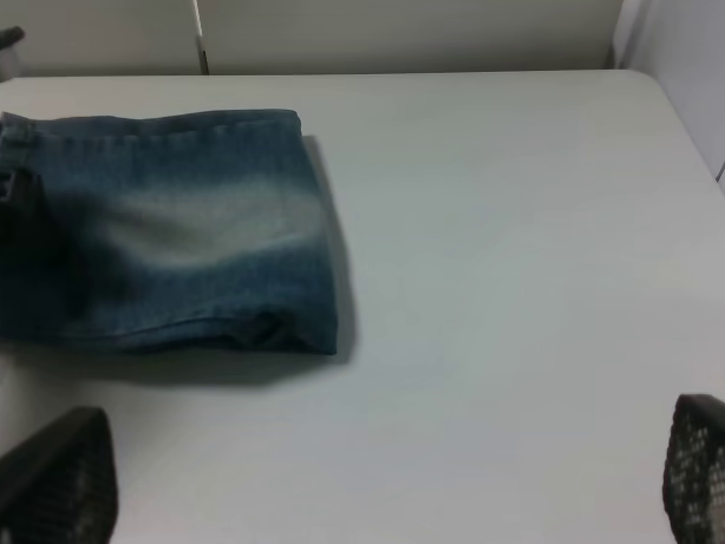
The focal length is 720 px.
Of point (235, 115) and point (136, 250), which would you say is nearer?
point (136, 250)

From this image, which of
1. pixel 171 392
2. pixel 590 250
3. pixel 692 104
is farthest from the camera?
pixel 692 104

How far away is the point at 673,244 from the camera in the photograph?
0.53 m

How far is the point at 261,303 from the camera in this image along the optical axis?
0.42 m

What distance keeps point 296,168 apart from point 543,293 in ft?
0.69

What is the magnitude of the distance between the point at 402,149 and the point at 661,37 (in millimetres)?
283

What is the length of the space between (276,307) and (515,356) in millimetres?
154

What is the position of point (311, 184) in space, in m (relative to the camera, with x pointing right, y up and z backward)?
(-0.039, 0.066, -0.544)

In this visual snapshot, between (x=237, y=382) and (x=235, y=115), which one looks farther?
(x=235, y=115)

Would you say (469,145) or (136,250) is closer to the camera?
(136,250)

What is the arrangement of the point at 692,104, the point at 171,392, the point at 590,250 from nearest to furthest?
the point at 171,392, the point at 590,250, the point at 692,104

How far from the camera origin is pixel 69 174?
1.735 feet

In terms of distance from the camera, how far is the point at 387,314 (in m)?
0.48

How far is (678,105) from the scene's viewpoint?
0.65 meters

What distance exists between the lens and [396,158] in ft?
1.95

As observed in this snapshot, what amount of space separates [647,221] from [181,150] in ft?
1.19

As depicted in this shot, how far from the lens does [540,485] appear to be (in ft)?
1.30

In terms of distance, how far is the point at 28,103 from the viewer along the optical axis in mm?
652

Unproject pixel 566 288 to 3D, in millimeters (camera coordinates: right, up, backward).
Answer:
(140, -11, -494)

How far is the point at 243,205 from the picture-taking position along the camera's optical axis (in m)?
0.52

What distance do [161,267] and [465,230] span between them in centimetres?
21.9

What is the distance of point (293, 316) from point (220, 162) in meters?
0.19

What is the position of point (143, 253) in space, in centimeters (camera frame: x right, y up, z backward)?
(-14.4, 1.2, -47.9)
